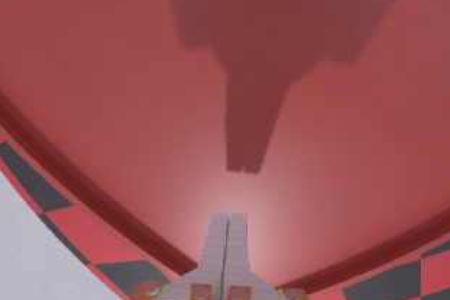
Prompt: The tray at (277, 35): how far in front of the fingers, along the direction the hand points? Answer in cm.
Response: ~1.8 centimeters.

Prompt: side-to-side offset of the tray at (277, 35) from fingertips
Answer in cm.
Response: Right: 1.6 centimeters.

